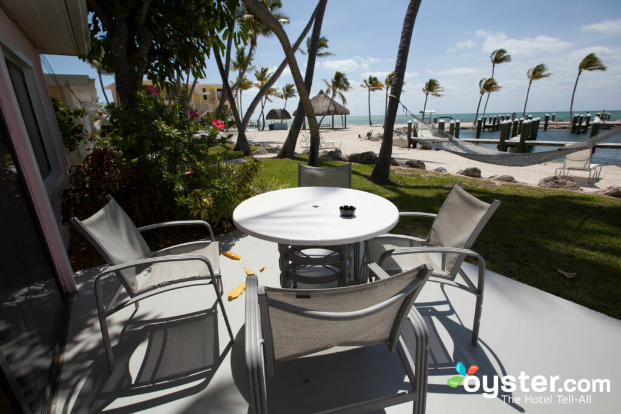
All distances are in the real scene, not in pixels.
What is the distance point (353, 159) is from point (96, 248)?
852cm

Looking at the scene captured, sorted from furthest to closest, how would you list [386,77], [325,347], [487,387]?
[386,77], [487,387], [325,347]

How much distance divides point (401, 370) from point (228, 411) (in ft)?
3.20

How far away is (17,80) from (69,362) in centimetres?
303

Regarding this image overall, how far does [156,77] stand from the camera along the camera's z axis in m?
5.31

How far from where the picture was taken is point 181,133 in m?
3.32

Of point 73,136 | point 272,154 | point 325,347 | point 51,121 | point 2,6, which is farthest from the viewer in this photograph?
point 272,154

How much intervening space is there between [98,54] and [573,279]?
8.09 meters

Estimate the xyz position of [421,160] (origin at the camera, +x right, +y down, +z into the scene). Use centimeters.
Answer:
(426, -180, 1056)

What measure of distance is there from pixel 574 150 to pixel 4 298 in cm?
740

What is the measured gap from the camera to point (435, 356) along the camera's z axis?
5.63ft

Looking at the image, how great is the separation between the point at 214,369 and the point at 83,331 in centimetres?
107

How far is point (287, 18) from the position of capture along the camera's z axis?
1382 cm

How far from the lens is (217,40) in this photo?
5516 millimetres

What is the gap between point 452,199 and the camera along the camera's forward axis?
7.18ft

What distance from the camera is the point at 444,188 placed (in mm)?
5516

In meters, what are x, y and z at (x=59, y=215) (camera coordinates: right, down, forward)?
(-2.81, 0.10, 3.07)

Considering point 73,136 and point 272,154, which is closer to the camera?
point 73,136

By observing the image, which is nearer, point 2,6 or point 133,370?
point 133,370

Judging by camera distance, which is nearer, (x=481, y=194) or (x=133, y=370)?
(x=133, y=370)

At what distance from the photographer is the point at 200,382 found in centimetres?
156

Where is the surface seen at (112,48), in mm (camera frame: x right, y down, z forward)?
(-2804, -2242, 3885)

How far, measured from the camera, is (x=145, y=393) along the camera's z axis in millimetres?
1494
